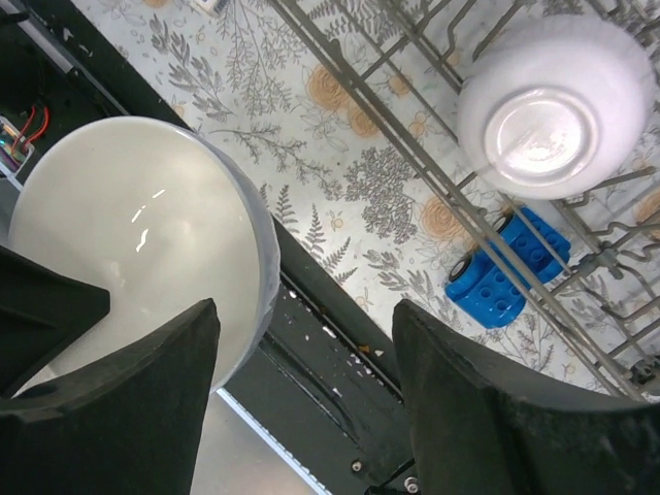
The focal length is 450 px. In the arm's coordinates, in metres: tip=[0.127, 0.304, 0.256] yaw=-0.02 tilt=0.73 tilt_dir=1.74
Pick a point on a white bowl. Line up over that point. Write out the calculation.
White bowl: at (555, 103)
Where the gripper would land: (354, 229)
Offset right in the image: about 0.116 m
Offset up in the image: about 0.083 m
Image right, in the arm's axes = (cos(yaw), sin(yaw)) = (cos(-0.02), sin(-0.02)) = (1.000, -0.020)
Image up, in the arm's axes = (-sin(yaw), cos(yaw)) = (0.020, 1.000)
Move = offset right * image right + offset up * image up = 0.116 * (1.000, -0.020) + 0.083 * (0.020, 1.000) = (0.118, 0.081) m
Target = tip + move = (0.127, 0.304) + (0.118, 0.081) = (0.245, 0.385) m
Distance to move = sqrt(0.118^2 + 0.081^2) = 0.143 m
Lined up before moving (within 0.02 m)? 0.143 >= 0.02, so no
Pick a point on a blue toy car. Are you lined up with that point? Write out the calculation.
Blue toy car: at (480, 289)
Where the gripper would land: (354, 229)
Offset right in the image: about 0.102 m
Offset up in the image: about -0.042 m
Image right, in the arm's axes = (cos(yaw), sin(yaw)) = (cos(-0.02), sin(-0.02)) = (1.000, -0.020)
Image up, in the arm's axes = (-sin(yaw), cos(yaw)) = (0.020, 1.000)
Move = offset right * image right + offset up * image up = 0.102 * (1.000, -0.020) + (-0.042) * (0.020, 1.000) = (0.101, -0.044) m
Target = tip + move = (0.127, 0.304) + (0.101, -0.044) = (0.228, 0.260) m
Distance to move = sqrt(0.101^2 + (-0.044)^2) = 0.110 m
Lined up (within 0.02 m)? 0.110 >= 0.02, so no
